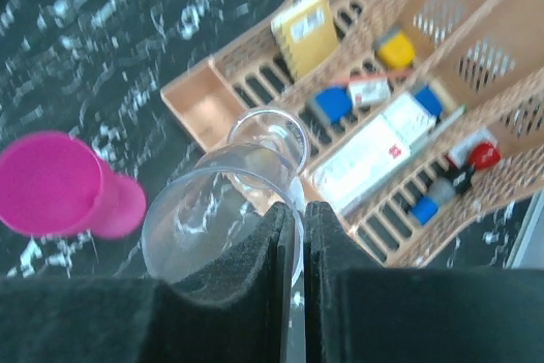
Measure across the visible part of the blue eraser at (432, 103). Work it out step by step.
Real size: about 4.2 cm
Opposite edges: (419, 90), (441, 112)
Size in the image = sqrt((441 - 419)^2 + (112 - 90)^2) = 31 px
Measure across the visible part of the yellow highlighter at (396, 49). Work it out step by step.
Real size: about 4.9 cm
Opposite edges: (382, 62), (408, 39)
Size in the image = sqrt((408 - 382)^2 + (62 - 39)^2) = 35 px
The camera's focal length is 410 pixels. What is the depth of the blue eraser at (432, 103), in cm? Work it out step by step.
Distance from the camera = focal length * real size / size in the image = 410 * 4.2 / 31 = 55.5 cm
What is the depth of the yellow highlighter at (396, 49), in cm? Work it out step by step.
Distance from the camera = focal length * real size / size in the image = 410 * 4.9 / 35 = 57.4 cm
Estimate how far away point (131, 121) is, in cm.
50.1
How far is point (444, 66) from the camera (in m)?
0.545
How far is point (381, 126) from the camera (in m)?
0.450
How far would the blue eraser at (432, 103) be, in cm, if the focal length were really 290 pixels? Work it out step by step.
Distance from the camera = focal length * real size / size in the image = 290 * 4.2 / 31 = 39.3 cm
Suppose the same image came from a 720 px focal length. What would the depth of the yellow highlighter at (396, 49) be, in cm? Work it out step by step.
Distance from the camera = focal length * real size / size in the image = 720 * 4.9 / 35 = 100.8 cm
